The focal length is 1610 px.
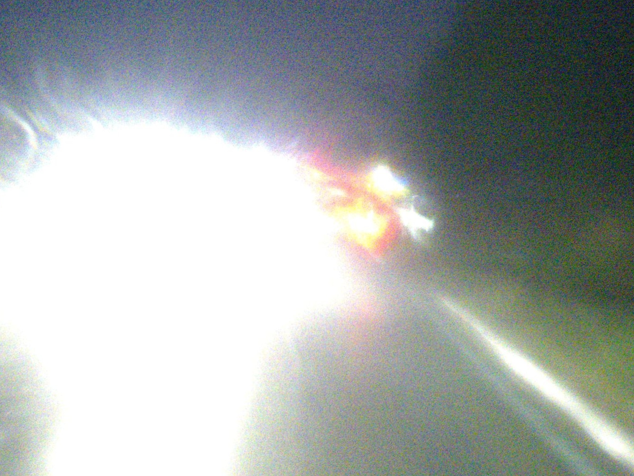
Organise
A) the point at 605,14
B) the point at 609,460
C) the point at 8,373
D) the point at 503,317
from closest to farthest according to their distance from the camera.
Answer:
the point at 609,460
the point at 8,373
the point at 503,317
the point at 605,14

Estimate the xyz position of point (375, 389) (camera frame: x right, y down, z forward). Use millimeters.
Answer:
(432, 1104, 11848)

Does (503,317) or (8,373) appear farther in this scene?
(503,317)

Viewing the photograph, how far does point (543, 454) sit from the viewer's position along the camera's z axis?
368 inches

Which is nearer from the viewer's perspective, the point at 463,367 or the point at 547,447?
the point at 547,447

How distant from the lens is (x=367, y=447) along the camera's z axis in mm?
9394

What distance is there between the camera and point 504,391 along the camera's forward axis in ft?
40.1

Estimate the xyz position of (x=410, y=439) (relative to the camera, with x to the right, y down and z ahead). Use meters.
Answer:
(0.56, 1.19, 9.65)

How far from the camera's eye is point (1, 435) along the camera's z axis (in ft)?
32.0

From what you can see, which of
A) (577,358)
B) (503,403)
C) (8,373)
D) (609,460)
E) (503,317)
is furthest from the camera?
(503,317)

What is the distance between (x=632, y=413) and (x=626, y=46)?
1932 cm

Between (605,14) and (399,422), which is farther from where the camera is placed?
(605,14)

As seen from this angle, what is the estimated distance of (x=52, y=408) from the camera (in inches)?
439

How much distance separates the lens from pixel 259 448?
30.8ft

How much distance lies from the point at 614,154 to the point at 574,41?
7.30 feet

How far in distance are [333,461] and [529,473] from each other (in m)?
1.05

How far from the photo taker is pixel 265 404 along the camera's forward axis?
439 inches

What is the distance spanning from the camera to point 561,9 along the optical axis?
97.0 feet

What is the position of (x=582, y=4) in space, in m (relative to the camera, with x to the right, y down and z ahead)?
(4.83, -4.21, 29.19)

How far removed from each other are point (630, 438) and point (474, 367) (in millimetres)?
4311

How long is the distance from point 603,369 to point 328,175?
1598cm

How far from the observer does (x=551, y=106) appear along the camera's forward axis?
29.7 m

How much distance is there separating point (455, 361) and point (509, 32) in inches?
719
